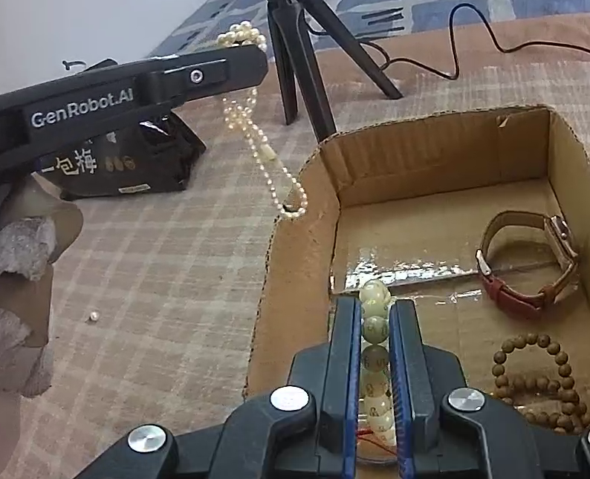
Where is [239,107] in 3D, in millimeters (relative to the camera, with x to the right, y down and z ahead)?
(-25, -56, 191)

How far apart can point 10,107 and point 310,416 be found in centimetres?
9.8

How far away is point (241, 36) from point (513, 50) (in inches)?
12.78

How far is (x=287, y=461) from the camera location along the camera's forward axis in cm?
6.9

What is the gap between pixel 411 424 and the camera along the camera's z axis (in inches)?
2.82

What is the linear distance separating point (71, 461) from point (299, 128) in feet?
1.212

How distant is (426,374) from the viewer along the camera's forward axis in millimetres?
84

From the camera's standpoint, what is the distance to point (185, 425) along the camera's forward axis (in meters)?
0.274

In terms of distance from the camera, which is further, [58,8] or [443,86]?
[58,8]

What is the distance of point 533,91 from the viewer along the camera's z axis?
0.351m

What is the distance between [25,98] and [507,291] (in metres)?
0.231

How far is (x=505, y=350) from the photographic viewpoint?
0.674ft

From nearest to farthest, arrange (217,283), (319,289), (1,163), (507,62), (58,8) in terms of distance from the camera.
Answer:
(1,163)
(319,289)
(217,283)
(507,62)
(58,8)

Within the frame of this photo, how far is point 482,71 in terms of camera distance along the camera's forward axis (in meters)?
0.400

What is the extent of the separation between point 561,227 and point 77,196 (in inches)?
20.86

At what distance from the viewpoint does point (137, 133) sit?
413 millimetres

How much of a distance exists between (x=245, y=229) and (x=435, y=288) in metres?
0.170

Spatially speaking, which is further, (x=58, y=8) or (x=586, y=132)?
(x=58, y=8)

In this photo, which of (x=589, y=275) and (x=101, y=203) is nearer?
(x=589, y=275)

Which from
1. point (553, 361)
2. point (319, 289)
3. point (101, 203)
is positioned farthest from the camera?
point (101, 203)

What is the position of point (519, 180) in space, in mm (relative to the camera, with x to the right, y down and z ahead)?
(155, -39, 288)

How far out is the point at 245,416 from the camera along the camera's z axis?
0.075 metres

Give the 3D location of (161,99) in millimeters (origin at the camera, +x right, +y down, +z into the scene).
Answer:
(-42, -42, 133)
